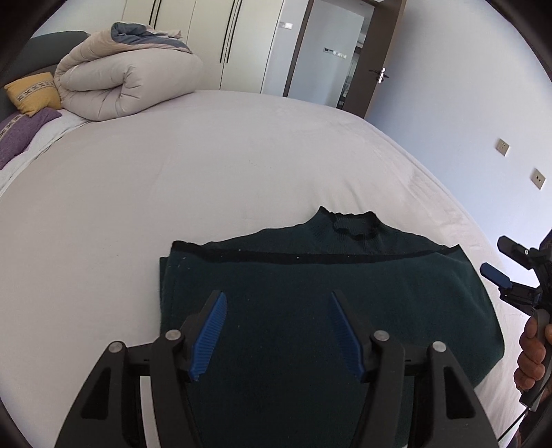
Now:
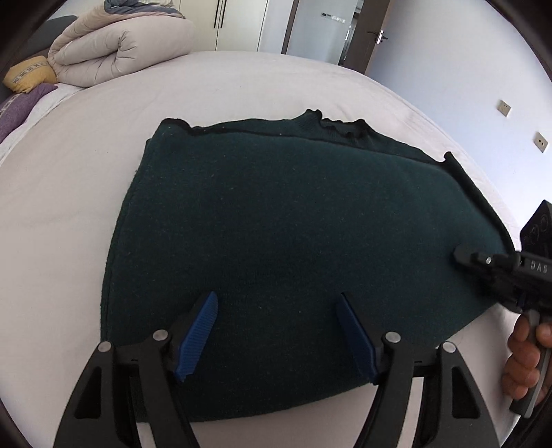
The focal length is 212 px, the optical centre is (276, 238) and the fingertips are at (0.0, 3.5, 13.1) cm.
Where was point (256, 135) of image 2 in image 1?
[274, 264]
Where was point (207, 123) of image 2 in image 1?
[221, 229]
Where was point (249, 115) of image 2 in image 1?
[263, 215]
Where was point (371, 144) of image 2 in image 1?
[380, 243]
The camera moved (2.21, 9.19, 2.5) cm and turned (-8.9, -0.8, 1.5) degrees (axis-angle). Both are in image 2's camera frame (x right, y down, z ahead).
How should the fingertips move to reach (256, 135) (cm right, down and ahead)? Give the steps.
In image 1: (274, 264)
Lens distortion: too large to triangulate
Depth by eye ≈ 18.7 cm
Right of the camera ≈ -1.9 cm
Down from the camera ≈ -10.0 cm
From the fingertips = (right, down, depth) - fingertips = (-1.9, -10.0, 18.7) - (0.0, 3.5, 13.1) = (-1.9, -13.5, 5.6) cm
Would the fingertips close on that exact spot? no
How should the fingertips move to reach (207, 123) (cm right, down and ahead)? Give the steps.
In image 1: (221, 229)
Lens distortion: too large to triangulate
Depth by eye ≈ 22.7 cm
Right of the camera ≈ -8.7 cm
Down from the camera ≈ -14.5 cm
From the fingertips = (right, down, depth) - fingertips = (-8.7, -14.5, 22.7) - (0.0, 3.5, 13.1) = (-8.7, -18.0, 9.6) cm
Would the fingertips close on that exact spot? no
